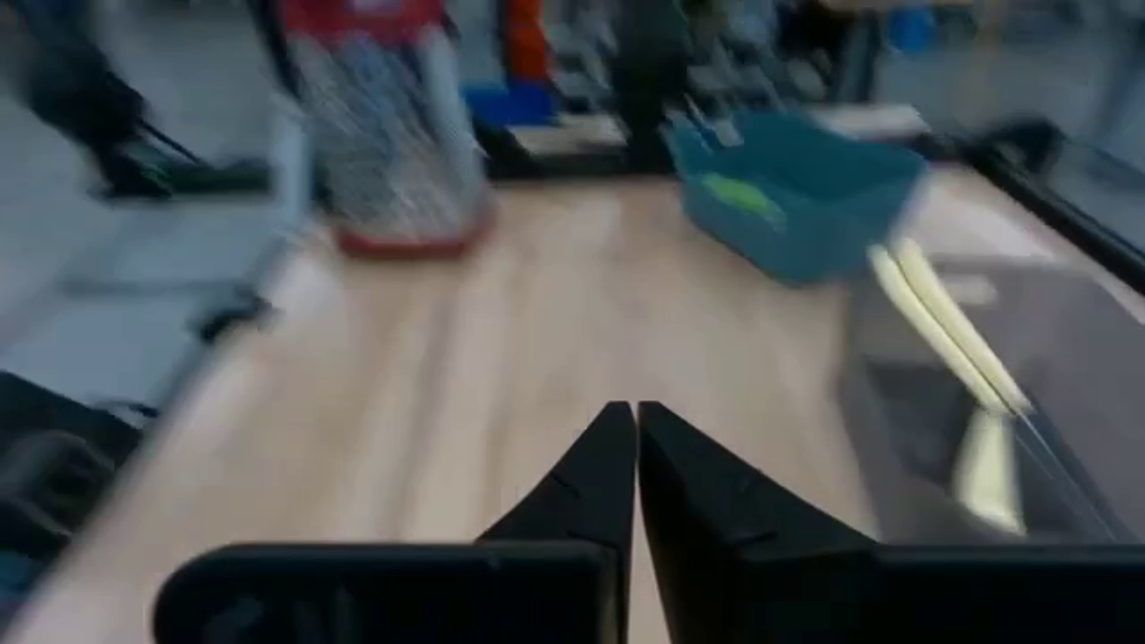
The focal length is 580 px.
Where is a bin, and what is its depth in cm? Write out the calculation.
Location: (390, 131)
Endpoints: (314, 140), (461, 104)
Apparent size = √((461 - 314)² + (140 - 104)²) = 151 px
Actual size ≈ 13.1 cm
Depth = focal length × actual size / apparent size = 580 × 13.1 / 151 = 50.3 cm
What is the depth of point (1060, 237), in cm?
52.0
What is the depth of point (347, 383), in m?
0.416
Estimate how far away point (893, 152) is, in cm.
49.0
